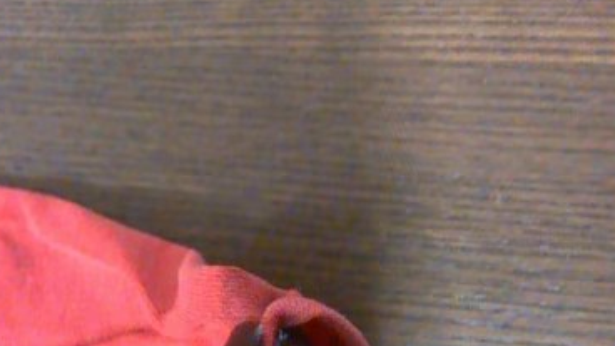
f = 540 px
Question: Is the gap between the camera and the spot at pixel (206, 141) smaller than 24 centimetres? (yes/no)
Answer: Yes.

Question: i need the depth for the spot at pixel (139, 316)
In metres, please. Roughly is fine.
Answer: 0.13

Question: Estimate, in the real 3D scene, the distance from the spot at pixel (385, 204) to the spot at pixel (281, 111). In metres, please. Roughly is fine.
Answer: 0.03

